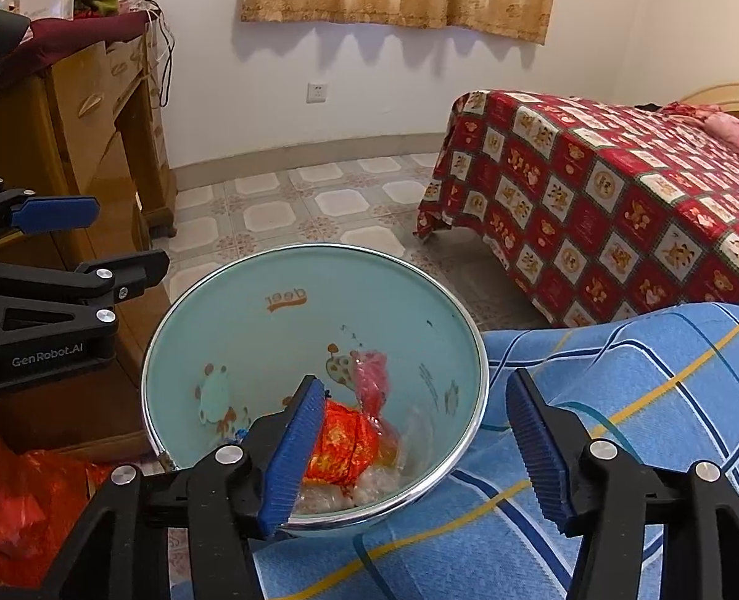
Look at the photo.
Input: The spot at pixel x=383, y=264 from the spot at pixel x=346, y=332, distance? Use inches. Leave out the unit.
Output: 3.8
Input: The spot at pixel x=244, y=21: less than 30 in from camera? Answer yes or no.
Output: No
Input: Need the closer of the spot at pixel x=386, y=171 and the spot at pixel x=383, y=264 to the camera.
Output: spot at pixel x=383, y=264
Input: From this vantage point, how far off is the spot at pixel x=303, y=436? Use inches. Leave out the unit.
Output: 3.8
Input: closer to camera: the spot at pixel x=346, y=332 or the spot at pixel x=156, y=32?
Output: spot at pixel x=346, y=332
Input: What's the camera depth reading for the spot at pixel x=543, y=195? Use inches. Leave out the unit.
Output: 31.1
Input: What is the direct line distance between the spot at pixel x=156, y=32 and the spot at pixel x=303, y=436? Use inches. Leave out the unit.
Output: 58.6
